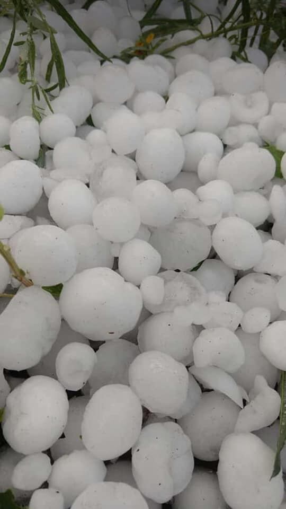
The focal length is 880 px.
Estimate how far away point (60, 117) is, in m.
0.555
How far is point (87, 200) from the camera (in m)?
0.497
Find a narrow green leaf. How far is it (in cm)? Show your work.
Position in the image: (57, 61)
Opposite edges: (51, 32), (63, 87)
Apparent size = sqrt((63 - 51)^2 + (87 - 32)^2) = 56 px
Actual size ≈ 3.7 cm
Depth = focal length * actual size / apparent size = 880 * 3.7 / 56 = 58.1 cm
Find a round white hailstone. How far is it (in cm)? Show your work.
Position in the image: (162, 461)
Opposite edges: (160, 502), (164, 423)
Apparent size = sqrt((164 - 160)^2 + (502 - 423)^2) = 79 px
Actual size ≈ 3.9 cm
Depth = focal length * actual size / apparent size = 880 * 3.9 / 79 = 43.4 cm
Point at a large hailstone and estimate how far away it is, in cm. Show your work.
Position in the image: (100, 304)
Opposite edges: (60, 295), (140, 313)
Apparent size = sqrt((140 - 60)^2 + (313 - 295)^2) = 82 px
Actual size ≈ 4.2 cm
Depth = focal length * actual size / apparent size = 880 * 4.2 / 82 = 45.1 cm
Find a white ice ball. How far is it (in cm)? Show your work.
Position in the image: (109, 427)
Opposite edges: (100, 458), (123, 385)
Apparent size = sqrt((123 - 100)^2 + (458 - 385)^2) = 77 px
Actual size ≈ 3.7 cm
Depth = focal length * actual size / apparent size = 880 * 3.7 / 77 = 42.3 cm
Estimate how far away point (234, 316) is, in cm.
46.5
